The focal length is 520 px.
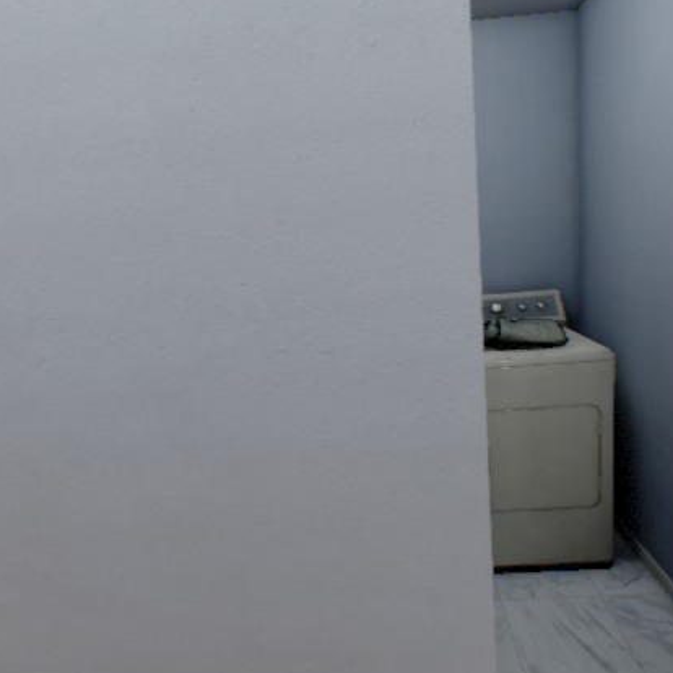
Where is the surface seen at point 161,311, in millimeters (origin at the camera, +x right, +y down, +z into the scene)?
(-212, -31, 645)

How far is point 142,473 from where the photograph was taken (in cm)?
69

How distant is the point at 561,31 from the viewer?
2521mm

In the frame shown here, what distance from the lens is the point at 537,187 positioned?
2670 millimetres

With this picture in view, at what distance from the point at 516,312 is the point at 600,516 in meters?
1.02

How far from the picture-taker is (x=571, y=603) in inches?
80.2

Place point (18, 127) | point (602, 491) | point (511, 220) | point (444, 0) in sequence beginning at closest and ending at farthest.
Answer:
point (444, 0) < point (18, 127) < point (602, 491) < point (511, 220)

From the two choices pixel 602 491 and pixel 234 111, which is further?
pixel 602 491

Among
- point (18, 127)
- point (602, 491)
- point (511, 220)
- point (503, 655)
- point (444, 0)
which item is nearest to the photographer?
point (444, 0)

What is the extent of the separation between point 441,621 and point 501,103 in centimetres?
258

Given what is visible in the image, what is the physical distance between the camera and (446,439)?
64 cm

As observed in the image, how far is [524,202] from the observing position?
2690 millimetres

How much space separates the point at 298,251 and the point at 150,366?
0.24 m

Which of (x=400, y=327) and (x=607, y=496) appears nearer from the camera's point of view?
(x=400, y=327)

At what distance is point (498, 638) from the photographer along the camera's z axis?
1912 mm

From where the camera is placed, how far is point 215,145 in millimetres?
602

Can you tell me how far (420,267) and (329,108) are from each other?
206 millimetres

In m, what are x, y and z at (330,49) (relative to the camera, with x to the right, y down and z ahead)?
(-0.01, -0.32, 0.57)

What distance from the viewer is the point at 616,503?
246 centimetres

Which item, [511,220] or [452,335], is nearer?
[452,335]

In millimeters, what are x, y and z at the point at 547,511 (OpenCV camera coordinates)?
(902, 745, 2192)

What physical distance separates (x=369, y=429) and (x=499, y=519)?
1827 mm

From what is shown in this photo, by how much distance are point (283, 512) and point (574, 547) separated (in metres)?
2.00
